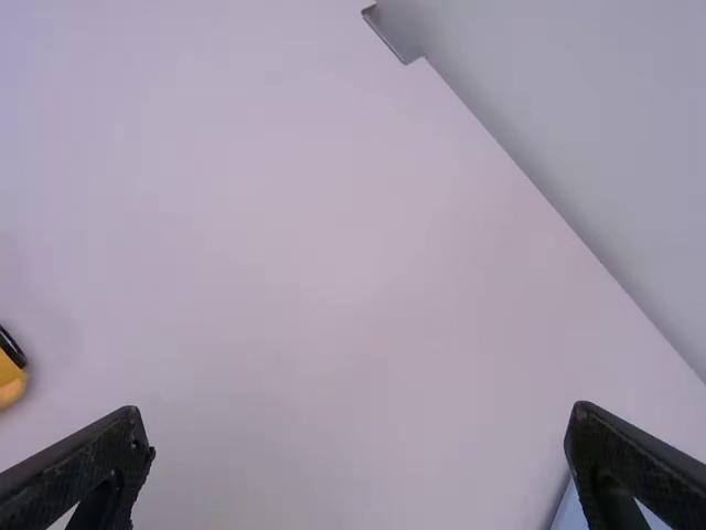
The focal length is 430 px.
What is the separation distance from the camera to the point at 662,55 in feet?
1.071

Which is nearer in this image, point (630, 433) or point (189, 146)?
point (630, 433)

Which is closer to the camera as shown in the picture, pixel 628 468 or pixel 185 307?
pixel 628 468

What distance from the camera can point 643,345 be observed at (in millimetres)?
415

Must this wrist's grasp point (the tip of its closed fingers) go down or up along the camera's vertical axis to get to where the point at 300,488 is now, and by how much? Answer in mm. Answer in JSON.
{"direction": "down", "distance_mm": 87}

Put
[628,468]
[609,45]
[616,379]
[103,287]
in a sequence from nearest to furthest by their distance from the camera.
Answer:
[628,468]
[103,287]
[609,45]
[616,379]

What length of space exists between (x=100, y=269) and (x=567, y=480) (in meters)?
0.348

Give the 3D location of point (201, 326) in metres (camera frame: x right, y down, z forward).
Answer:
(-0.087, 0.032, 0.246)

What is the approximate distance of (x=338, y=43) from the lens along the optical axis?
37.2 centimetres

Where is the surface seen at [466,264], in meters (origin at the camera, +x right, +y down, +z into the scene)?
(0.090, -0.005, 0.349)

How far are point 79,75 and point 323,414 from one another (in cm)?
25.5

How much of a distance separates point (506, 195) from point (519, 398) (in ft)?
0.597

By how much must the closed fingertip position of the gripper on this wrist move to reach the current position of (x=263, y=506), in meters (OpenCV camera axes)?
(-0.049, 0.091, 0.134)

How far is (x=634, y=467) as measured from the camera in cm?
7.2

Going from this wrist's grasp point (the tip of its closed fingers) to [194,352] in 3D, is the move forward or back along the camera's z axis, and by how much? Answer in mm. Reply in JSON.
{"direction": "forward", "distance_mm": 145}

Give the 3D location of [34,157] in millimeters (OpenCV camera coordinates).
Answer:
(-177, -62, 237)

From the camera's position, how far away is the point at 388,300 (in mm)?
306

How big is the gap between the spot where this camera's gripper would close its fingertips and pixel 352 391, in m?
0.182

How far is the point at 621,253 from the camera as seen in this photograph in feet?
1.428

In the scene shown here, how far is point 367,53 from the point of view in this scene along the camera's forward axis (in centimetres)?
38.4

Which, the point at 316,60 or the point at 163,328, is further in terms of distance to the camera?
the point at 316,60

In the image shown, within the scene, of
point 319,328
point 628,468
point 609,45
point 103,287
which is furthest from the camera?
point 609,45

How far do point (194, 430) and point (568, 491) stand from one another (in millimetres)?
267

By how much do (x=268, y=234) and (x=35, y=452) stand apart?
16.4 cm

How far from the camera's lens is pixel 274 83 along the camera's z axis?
12.83 inches

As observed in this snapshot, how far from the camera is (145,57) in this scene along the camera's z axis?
286 millimetres

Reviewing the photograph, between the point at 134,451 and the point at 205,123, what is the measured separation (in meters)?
0.248
